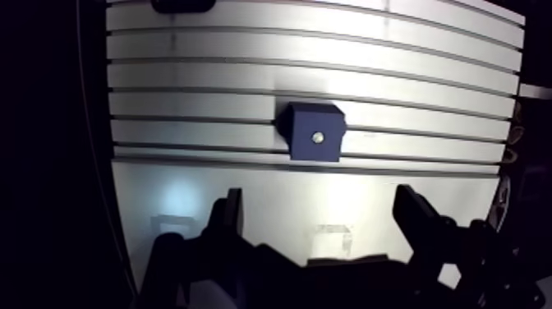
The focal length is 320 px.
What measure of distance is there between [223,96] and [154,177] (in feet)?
0.632

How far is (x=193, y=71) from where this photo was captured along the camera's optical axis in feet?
1.590

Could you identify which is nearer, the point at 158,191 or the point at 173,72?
the point at 173,72

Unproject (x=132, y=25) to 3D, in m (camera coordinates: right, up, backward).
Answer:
(-0.217, 0.220, -0.456)

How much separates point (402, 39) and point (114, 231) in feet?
2.160

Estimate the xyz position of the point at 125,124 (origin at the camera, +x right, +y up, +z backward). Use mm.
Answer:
(-245, 59, -517)

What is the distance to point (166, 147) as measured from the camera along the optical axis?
53.5 centimetres

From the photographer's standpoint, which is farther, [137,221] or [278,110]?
[137,221]

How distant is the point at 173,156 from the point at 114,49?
21.6cm

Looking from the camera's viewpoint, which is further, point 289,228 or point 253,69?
point 289,228

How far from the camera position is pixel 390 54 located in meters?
0.473

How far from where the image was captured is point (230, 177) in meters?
0.542

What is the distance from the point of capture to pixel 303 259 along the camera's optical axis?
0.608 meters

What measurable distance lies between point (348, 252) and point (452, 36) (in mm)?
462

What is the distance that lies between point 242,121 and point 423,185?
35.9cm

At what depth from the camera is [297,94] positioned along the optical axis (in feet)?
1.654

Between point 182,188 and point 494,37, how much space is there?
0.655 metres

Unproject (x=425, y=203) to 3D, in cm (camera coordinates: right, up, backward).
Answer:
(8.0, -2.3, -14.1)

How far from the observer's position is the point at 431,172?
548 millimetres

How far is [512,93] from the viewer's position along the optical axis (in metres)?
0.486

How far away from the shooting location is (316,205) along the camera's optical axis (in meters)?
0.563
